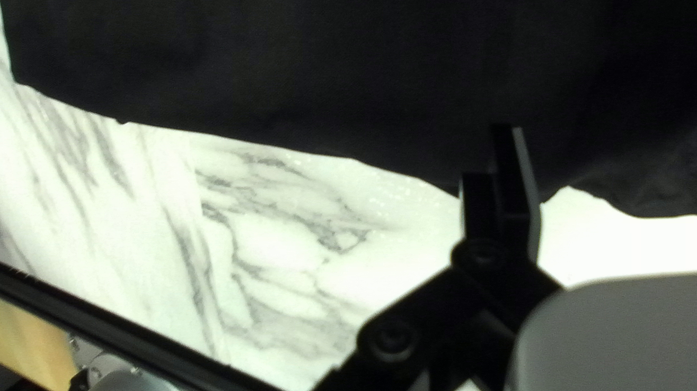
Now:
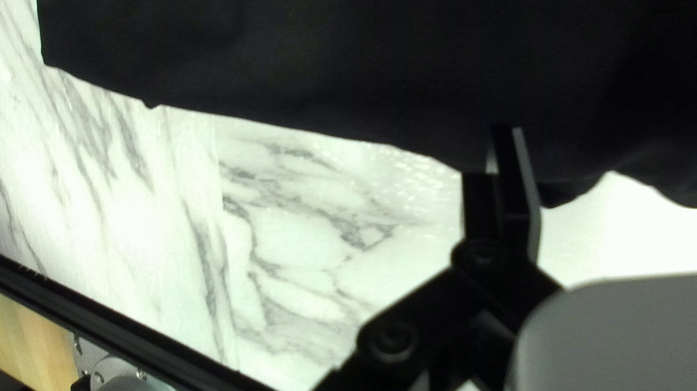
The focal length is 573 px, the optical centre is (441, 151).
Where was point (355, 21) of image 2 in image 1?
[314, 42]
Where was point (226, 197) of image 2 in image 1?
[204, 203]
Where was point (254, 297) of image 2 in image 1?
[239, 296]
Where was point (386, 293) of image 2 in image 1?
[365, 293]
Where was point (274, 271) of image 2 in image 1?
[256, 273]
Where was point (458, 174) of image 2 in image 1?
[426, 182]
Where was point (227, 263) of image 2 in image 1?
[211, 265]
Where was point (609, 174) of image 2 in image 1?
[563, 190]
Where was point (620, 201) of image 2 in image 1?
[578, 208]
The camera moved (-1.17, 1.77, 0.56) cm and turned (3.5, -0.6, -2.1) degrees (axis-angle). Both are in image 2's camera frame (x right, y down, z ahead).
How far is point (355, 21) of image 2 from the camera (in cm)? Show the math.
Same point in image 1: (314, 42)
Lens distortion: small
Corrected for the turn = (314, 42) rotated by (-3.5, 0.6, 2.1) degrees = (325, 74)
Disparity in y = 74 - 21 = 53 px
Pixels from centre = 74 - 151 = -77 px
Depth = (focal length * move down - pixels from centre * move ahead) / disparity = (573 * 1.77 - (-77) * 0.56) / 53 = (1014.21 - (-43.12)) / 53 = 1057.33 / 53 = 19.9 cm
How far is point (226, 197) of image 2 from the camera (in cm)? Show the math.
Same point in image 1: (204, 203)
Lens distortion: small
Corrected for the turn = (204, 203) rotated by (-3.5, 0.6, 2.1) degrees = (207, 230)
Disparity in y = 230 - 197 = 33 px
Pixels from centre = 230 - 151 = 79 px
Depth = (focal length * move down - pixels from centre * move ahead) / disparity = (573 * 1.77 - 79 * 0.56) / 33 = (1014.21 - 44.24) / 33 = 969.97 / 33 = 29.4 cm
